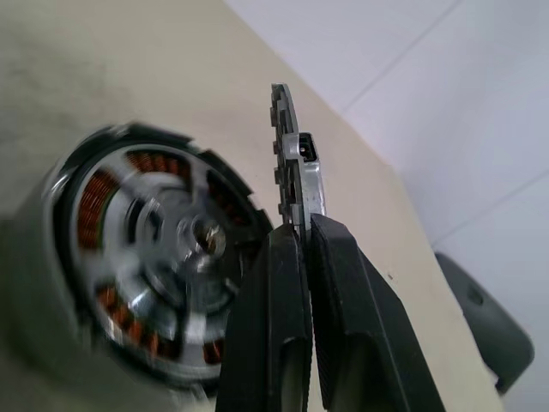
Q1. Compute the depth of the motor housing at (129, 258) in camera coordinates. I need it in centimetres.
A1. around 10.7 centimetres

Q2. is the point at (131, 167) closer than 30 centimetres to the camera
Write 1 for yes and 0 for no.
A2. 1

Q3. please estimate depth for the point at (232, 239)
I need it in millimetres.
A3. around 130 millimetres

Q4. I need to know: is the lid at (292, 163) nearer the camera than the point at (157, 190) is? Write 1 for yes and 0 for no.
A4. 1

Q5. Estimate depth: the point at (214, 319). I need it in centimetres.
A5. around 11.1 centimetres

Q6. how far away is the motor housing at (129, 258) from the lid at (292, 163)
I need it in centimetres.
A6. around 5.9 centimetres

